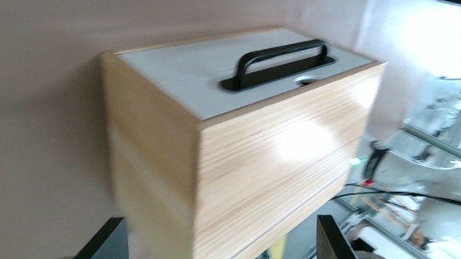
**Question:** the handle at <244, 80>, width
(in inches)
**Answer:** approx. 1.5 in

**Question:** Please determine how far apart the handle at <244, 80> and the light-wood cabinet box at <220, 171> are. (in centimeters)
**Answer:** approx. 10.1 cm

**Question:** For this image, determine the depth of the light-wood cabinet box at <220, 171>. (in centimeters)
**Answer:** approx. 31.0 cm

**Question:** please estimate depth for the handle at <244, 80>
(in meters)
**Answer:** approx. 0.351 m

